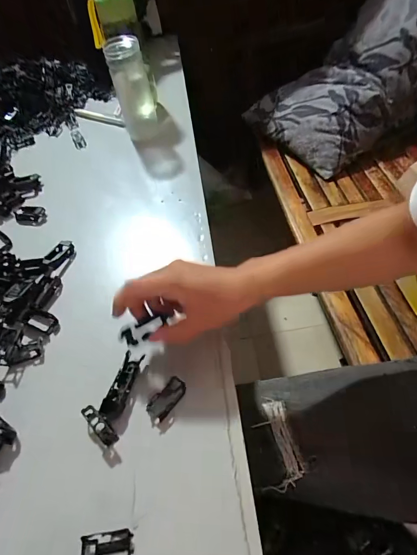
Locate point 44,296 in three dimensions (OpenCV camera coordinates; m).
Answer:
(-0.204, 0.024, 0.432)

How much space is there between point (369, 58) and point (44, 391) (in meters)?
1.028

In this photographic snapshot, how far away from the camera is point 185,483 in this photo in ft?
0.964

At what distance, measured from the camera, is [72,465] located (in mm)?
309

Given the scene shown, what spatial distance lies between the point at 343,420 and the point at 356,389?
0.039 m

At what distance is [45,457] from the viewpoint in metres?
0.316

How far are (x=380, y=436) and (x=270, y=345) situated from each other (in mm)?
471

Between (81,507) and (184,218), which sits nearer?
(81,507)

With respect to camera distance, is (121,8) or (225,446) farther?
(121,8)

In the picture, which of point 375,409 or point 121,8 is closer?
point 375,409

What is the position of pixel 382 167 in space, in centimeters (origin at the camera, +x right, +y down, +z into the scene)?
(45.9, -29.2, 92.0)

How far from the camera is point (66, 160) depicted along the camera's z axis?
63.9 centimetres

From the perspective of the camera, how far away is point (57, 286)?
0.441 meters

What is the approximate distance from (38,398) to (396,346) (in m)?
0.574

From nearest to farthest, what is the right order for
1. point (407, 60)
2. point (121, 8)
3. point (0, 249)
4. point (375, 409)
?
point (375, 409) → point (0, 249) → point (121, 8) → point (407, 60)

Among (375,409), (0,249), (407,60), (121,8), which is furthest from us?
(407,60)

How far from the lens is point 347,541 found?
41.7 cm

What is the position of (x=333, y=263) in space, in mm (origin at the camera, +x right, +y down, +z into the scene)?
(120, -13, 334)

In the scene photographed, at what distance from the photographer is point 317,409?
400 mm

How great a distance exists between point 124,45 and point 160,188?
0.798 ft

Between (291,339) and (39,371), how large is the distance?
2.034 feet

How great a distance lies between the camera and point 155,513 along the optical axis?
0.281 metres

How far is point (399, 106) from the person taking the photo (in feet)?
2.903
